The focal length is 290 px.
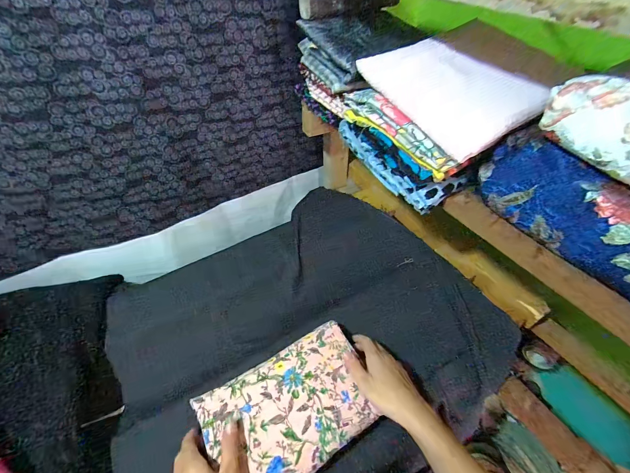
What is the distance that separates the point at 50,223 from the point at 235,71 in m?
0.486

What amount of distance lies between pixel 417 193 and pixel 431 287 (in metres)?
0.240

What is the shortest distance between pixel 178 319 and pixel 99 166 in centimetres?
32.9

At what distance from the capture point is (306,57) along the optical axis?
0.529m

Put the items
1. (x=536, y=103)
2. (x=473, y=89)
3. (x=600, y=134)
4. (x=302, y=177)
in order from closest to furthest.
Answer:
(x=600, y=134), (x=536, y=103), (x=473, y=89), (x=302, y=177)

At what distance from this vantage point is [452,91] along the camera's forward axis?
1.230ft

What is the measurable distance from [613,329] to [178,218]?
76.9cm

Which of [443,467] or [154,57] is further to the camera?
[154,57]

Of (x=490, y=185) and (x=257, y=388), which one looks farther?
(x=257, y=388)

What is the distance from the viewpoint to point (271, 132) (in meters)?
0.717

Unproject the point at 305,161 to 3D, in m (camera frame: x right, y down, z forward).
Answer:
(-0.026, -0.209, 0.813)

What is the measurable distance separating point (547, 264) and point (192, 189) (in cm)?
67.1

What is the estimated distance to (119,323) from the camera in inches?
19.90

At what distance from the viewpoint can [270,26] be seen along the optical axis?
1.866 feet

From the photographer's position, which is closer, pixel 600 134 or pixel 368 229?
pixel 600 134

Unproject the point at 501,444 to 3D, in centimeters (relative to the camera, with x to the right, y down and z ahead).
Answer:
(35.2, 39.3, 55.4)

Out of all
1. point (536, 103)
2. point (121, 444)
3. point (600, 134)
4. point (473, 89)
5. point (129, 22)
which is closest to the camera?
point (600, 134)

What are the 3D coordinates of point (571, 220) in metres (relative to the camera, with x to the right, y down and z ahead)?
(0.263, -0.017, 0.300)

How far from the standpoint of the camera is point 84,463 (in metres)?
0.365

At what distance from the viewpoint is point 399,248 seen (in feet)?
2.037

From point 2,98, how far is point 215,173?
0.353m

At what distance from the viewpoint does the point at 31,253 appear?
2.022ft

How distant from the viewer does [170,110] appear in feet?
1.874
